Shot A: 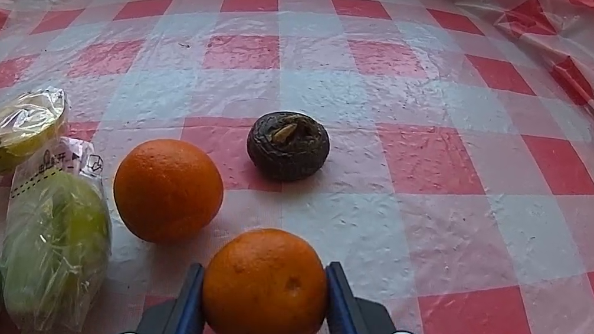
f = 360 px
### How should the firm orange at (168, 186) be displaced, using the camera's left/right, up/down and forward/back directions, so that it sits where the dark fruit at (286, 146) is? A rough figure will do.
45 mm right / 18 mm up / 37 mm forward

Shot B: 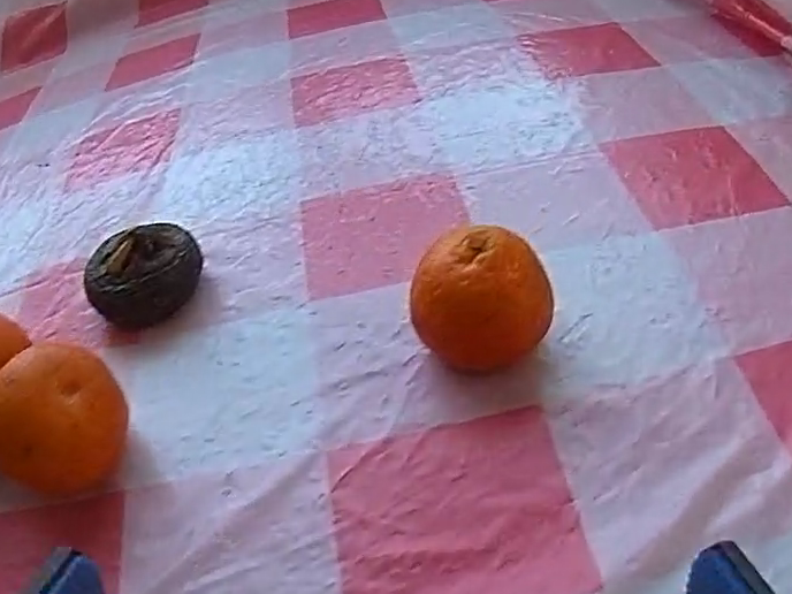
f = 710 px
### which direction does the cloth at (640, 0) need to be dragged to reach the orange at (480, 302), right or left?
Left

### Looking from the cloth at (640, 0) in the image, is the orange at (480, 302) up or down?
Down

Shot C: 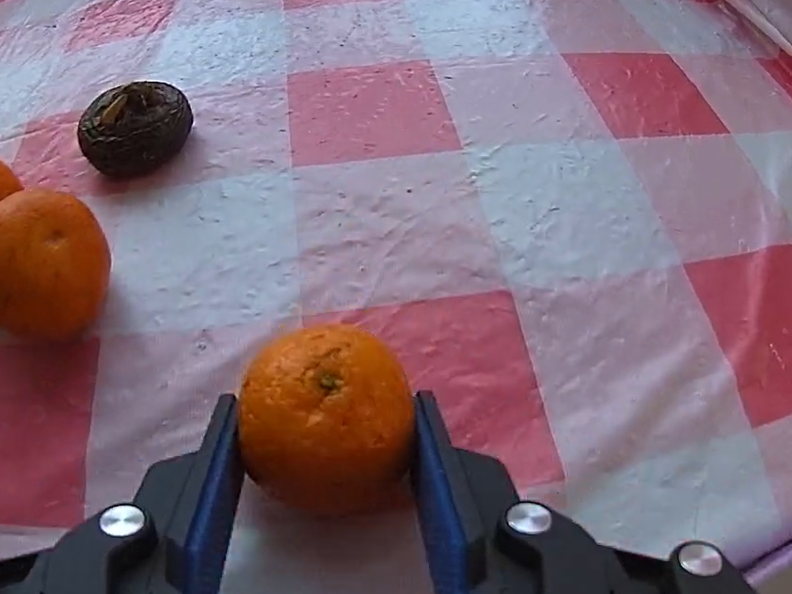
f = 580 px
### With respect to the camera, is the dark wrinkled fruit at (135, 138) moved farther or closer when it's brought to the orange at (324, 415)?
Closer

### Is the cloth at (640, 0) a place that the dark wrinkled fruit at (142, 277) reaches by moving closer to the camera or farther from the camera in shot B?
Farther

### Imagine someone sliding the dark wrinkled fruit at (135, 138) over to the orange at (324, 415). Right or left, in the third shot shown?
Right

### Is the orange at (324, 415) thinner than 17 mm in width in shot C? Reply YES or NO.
NO

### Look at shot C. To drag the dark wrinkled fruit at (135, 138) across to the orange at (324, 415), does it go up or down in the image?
Down

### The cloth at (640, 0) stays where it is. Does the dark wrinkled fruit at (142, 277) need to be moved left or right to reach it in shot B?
Right

